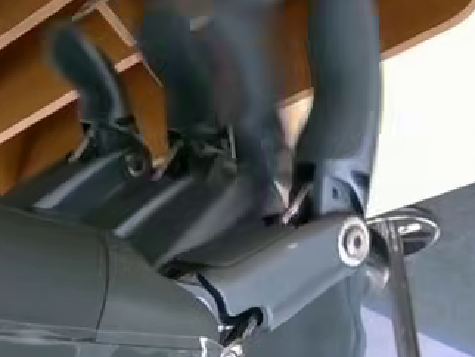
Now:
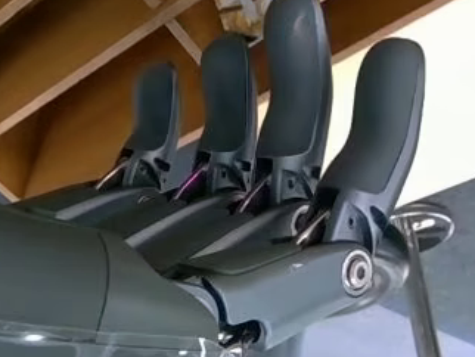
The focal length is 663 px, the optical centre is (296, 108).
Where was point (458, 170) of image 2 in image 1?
[430, 184]
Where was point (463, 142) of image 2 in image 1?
[435, 158]
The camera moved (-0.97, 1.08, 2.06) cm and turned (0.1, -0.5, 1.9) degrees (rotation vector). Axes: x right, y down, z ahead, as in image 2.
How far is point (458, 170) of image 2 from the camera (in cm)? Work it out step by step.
Match in image 1: (430, 184)
Lens distortion: small
Corrected for the turn = (430, 184) rotated by (-0.1, 0.5, -1.9) degrees = (439, 181)
Shift in x = 439 - 458 = -19 px
Pixels from centre = 439 - 296 = 143 px
Depth = (focal length · move right - pixels from centre · move ahead) / shift = (663 · (-0.97) - 143 · 2.06) / (-19) = (-643.11 - 294.58) / (-19) = -937.69 / (-19) = 49.4 cm
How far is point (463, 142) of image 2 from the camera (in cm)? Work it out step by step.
Match in image 1: (435, 158)
Lens distortion: small
Corrected for the turn = (435, 158) rotated by (-0.1, 0.5, -1.9) degrees = (443, 155)
Shift in x = 443 - 463 = -20 px
Pixels from centre = 443 - 296 = 147 px
Depth = (focal length · move right - pixels from centre · move ahead) / shift = (663 · (-0.97) - 147 · 2.06) / (-20) = (-643.11 - 302.82) / (-20) = -945.93 / (-20) = 47.3 cm
